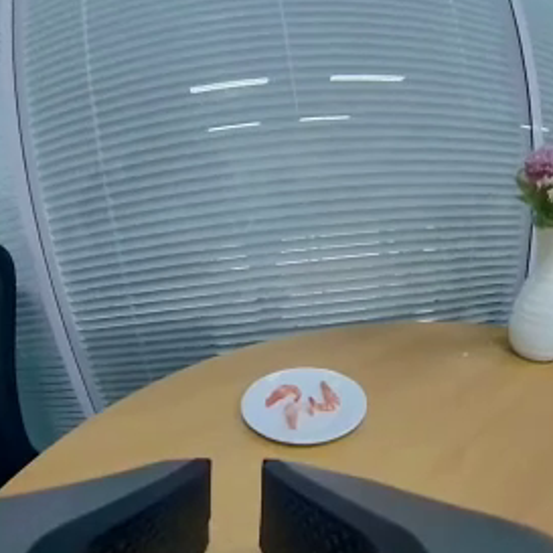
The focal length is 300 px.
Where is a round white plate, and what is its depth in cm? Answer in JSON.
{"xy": [304, 432], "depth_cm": 31.7}
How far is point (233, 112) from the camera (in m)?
0.49
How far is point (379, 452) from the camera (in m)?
0.28
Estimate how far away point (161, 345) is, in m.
0.65
